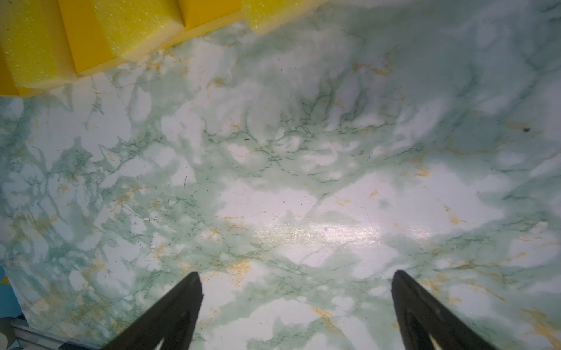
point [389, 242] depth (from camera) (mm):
173
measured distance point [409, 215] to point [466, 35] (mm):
126
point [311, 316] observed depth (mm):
211
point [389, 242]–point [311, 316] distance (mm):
115
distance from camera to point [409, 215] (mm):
164
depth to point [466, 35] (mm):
133
